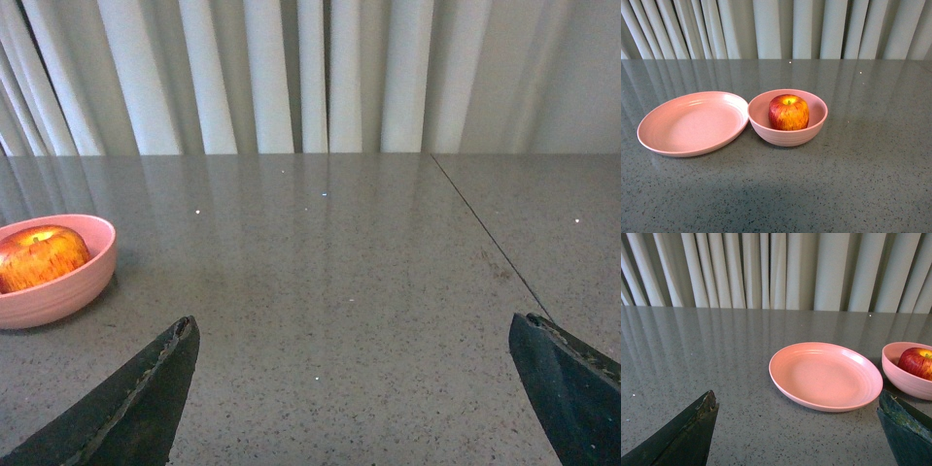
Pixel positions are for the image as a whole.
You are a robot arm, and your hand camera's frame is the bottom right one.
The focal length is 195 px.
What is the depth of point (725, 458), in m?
0.225
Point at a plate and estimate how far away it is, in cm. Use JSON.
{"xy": [825, 375], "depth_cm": 36.4}
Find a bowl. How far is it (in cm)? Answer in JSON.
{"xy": [898, 375], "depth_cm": 29.9}
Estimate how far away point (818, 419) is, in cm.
27.7
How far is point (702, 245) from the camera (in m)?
0.624
